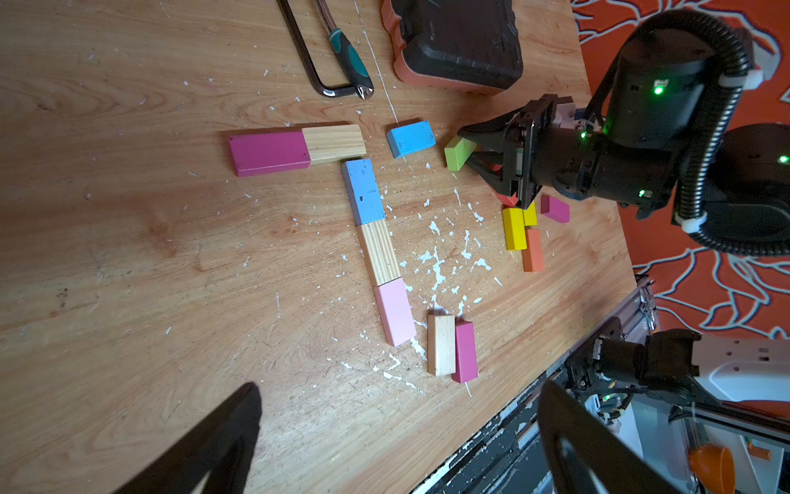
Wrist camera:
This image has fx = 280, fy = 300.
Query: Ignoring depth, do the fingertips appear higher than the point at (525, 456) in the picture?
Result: yes
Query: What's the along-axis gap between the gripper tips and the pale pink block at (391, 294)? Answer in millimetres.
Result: 165 millimetres
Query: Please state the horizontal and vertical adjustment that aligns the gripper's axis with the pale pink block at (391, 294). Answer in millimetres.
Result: left: 8 millimetres; down: 85 millimetres
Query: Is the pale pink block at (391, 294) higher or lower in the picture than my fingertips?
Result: higher
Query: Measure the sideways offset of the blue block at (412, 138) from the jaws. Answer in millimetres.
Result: right: 16 millimetres
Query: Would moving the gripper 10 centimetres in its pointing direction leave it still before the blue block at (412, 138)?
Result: yes
